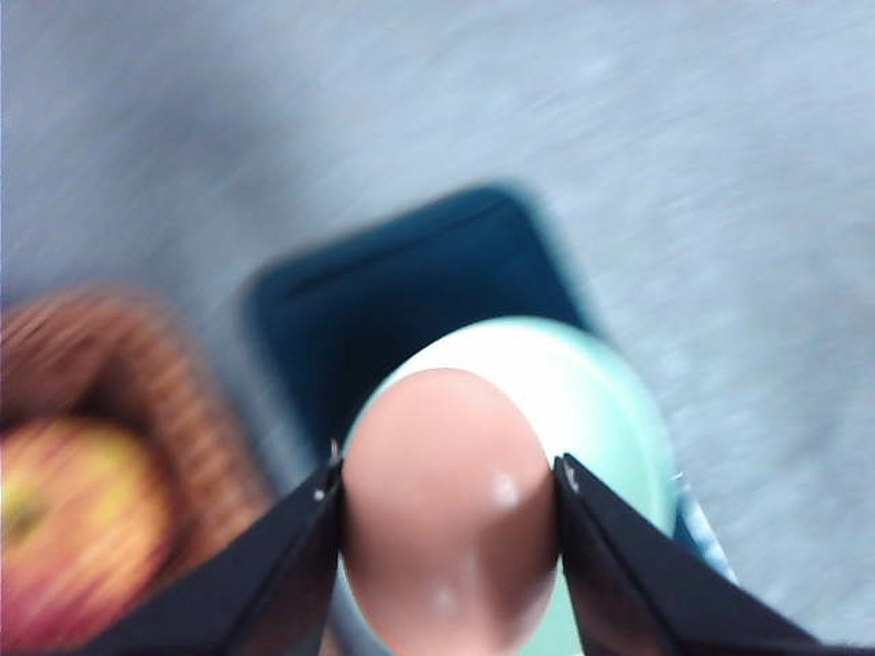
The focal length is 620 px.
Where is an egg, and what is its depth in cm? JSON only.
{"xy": [451, 543], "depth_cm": 10.2}
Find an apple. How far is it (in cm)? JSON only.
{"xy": [86, 495], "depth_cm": 19.7}
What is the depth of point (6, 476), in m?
0.20
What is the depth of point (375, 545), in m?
0.11
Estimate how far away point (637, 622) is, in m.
0.08
